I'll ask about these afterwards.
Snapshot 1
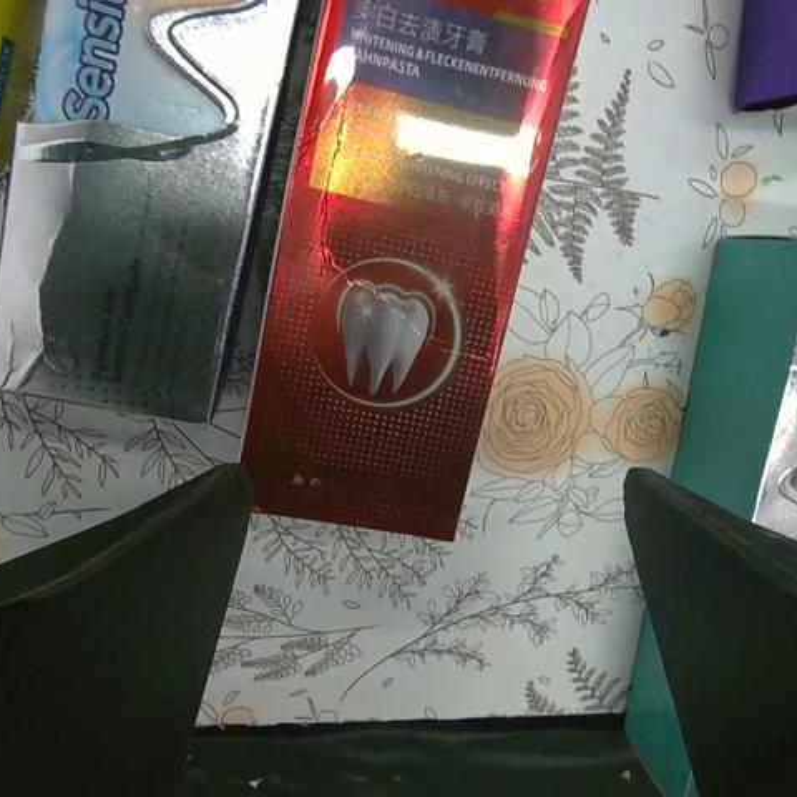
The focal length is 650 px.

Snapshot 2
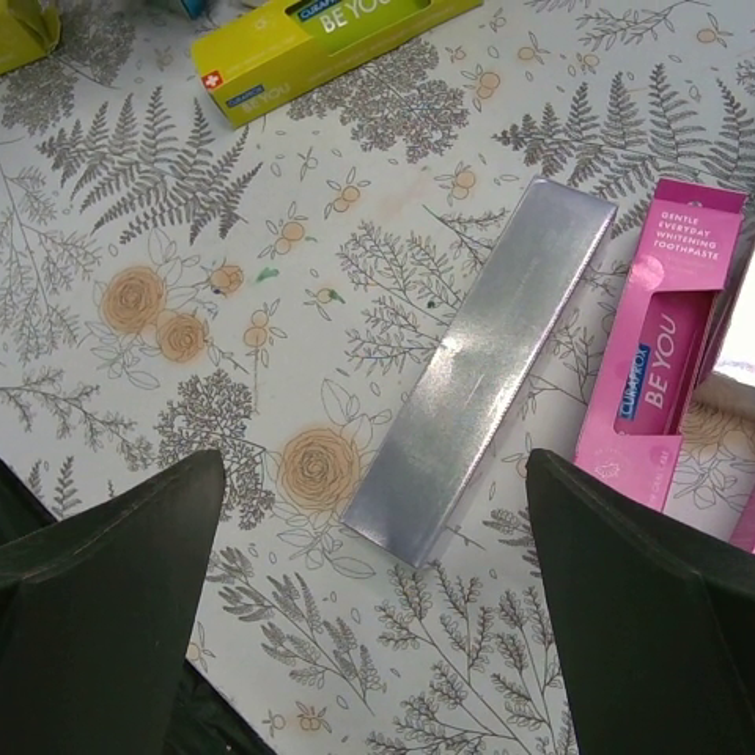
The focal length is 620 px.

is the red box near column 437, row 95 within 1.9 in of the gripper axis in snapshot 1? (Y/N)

N

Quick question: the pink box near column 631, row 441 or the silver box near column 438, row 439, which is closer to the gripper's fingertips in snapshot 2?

silver box

